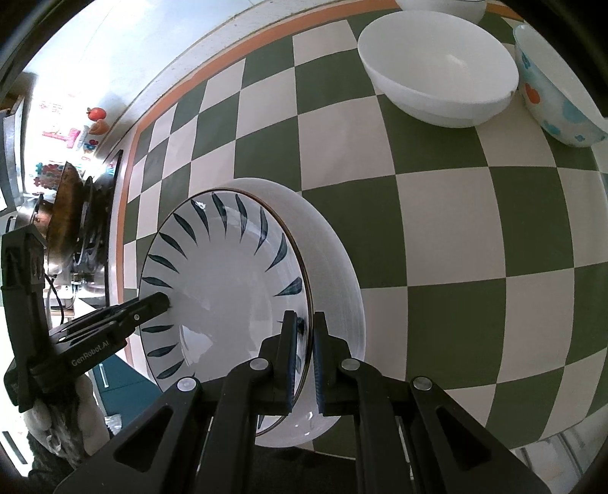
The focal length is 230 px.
what is distance of the spot at (435, 82) to the camera
Measure in inches.
5.4 inches.
For the spot at (141, 91) and the spot at (411, 277), how much farther from the camera is the first, in inches?
6.7 inches.
Distance, the spot at (390, 364) to the spot at (411, 277), in inches?
2.6 inches.
What is the depth value of the spot at (477, 186), in inches?
5.1 inches.
Work out how far the spot at (390, 364) is from the camera's viewpoint. Measure in inches.
6.0 inches.
Range to the spot at (187, 90), in inches?
11.6 inches.
what depth is the spot at (438, 410) at
Measure in inches.
2.1 inches.
